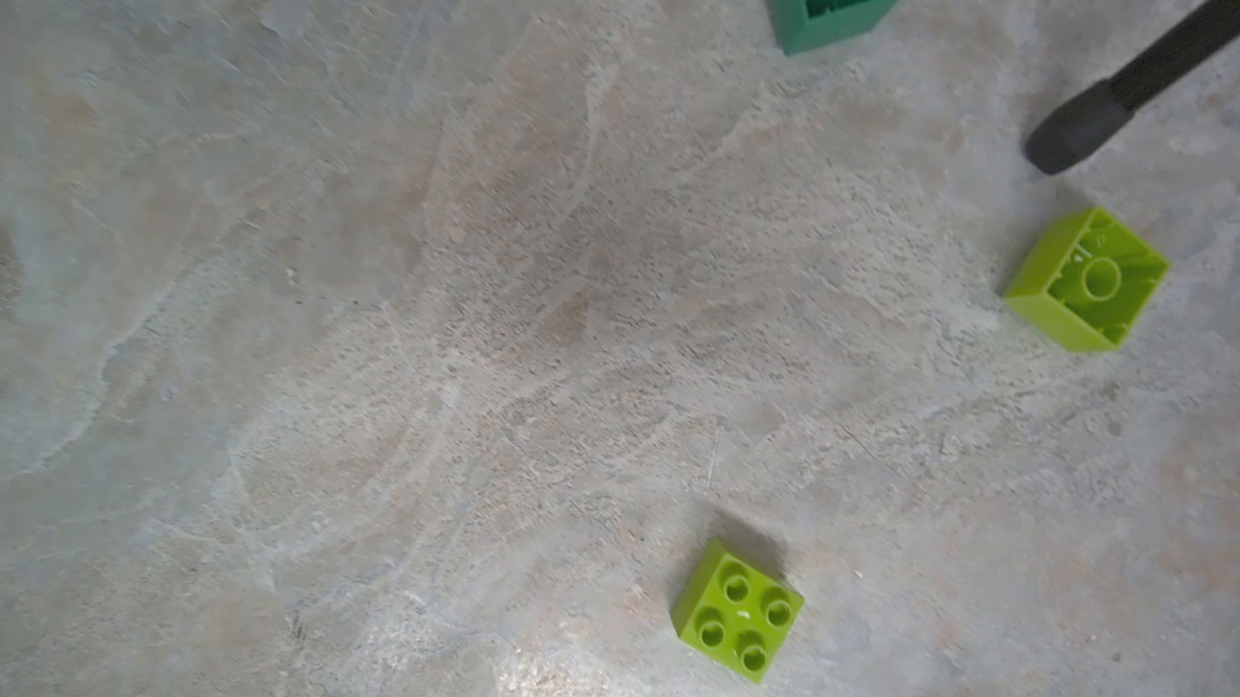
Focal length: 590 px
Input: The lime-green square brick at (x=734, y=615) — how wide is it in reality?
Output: roughly 3.4 cm
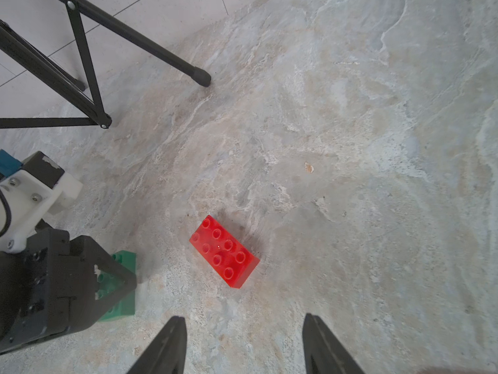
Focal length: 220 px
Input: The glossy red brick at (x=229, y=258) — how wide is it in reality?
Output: roughly 3.1 cm
